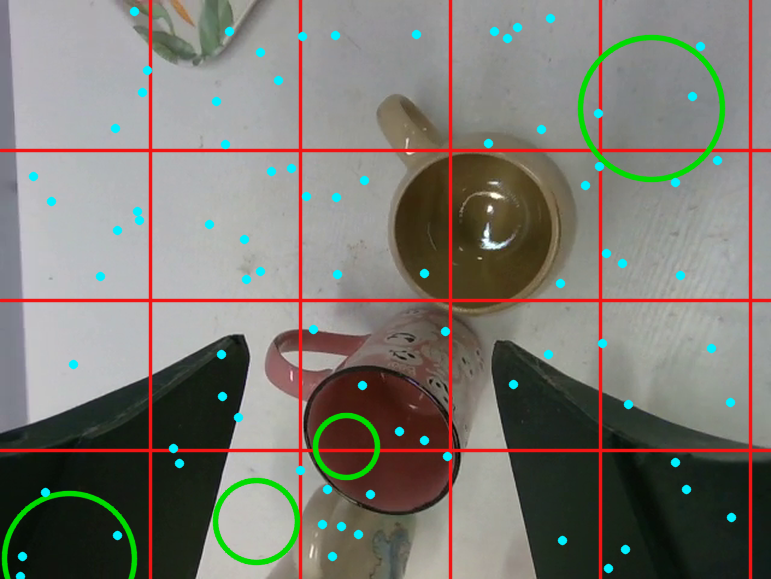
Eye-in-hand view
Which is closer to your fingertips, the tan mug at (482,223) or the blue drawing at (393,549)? tan mug
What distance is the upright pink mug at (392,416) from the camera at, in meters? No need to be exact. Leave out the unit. 0.34
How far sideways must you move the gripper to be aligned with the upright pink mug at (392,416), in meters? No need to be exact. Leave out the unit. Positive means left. -0.01
